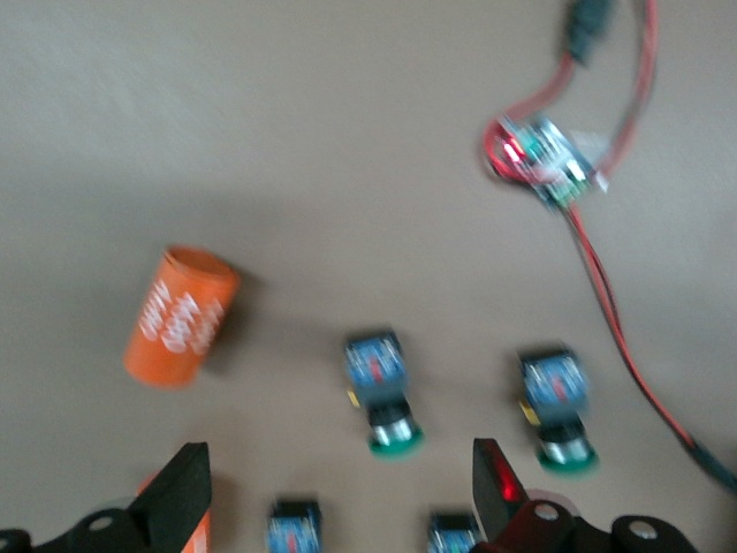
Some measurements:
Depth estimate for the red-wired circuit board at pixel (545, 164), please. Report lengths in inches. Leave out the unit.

10.6

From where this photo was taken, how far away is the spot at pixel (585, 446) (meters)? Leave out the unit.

0.289

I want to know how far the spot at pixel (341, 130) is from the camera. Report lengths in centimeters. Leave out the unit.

28.0

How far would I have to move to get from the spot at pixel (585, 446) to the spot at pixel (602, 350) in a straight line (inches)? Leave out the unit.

2.5

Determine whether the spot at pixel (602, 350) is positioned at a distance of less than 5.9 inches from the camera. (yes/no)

No

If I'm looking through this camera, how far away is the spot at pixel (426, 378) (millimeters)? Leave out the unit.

311

